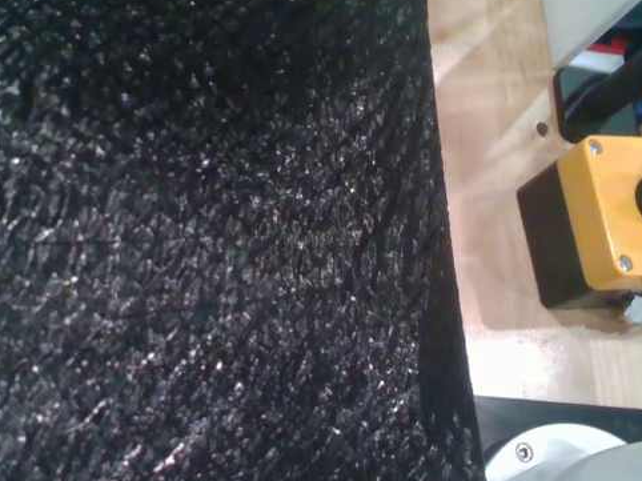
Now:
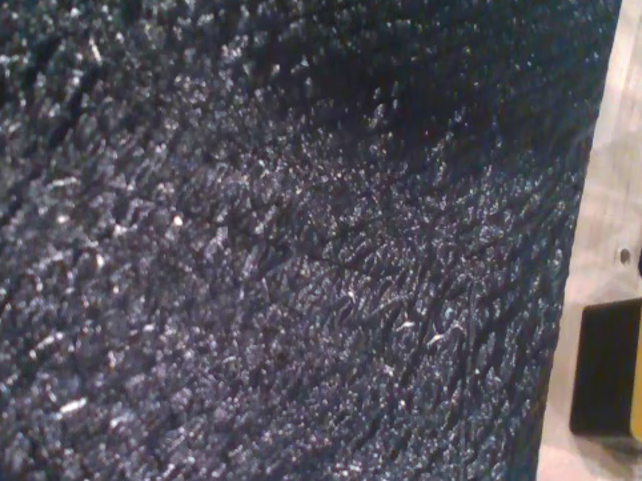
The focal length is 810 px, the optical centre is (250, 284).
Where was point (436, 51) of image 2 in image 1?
[238, 26]
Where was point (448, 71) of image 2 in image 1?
[256, 38]
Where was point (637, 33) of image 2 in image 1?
out of view
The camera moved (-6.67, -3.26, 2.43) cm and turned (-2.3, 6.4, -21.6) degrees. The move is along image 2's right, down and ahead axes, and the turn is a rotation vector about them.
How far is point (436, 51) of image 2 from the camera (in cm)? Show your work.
Match in image 1: (238, 26)
Lens distortion: small
With the camera's turn undone = (238, 26) rotated by (2.3, -6.4, 21.6) degrees = (252, -13)
Disparity in x = 252 - 436 = -184 px
Pixels from centre = 252 - 250 = 2 px
Depth = (focal length * move right - pixels from centre * move ahead) / disparity = (810 * (-6.67) - 2 * 2.43) / (-184) = (-5402.7 - 4.86) / (-184) = -5407.56 / (-184) = 29.4 cm
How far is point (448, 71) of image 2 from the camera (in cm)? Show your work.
Match in image 1: (256, 38)
Lens distortion: small
With the camera's turn undone = (256, 38) rotated by (2.3, -6.4, 21.6) degrees = (265, 6)
Disparity in x = 265 - 448 = -183 px
Pixels from centre = 265 - 250 = 15 px
Depth = (focal length * move right - pixels from centre * move ahead) / disparity = (810 * (-6.67) - 15 * 2.43) / (-183) = (-5402.7 - 36.45) / (-183) = -5439.15 / (-183) = 29.7 cm
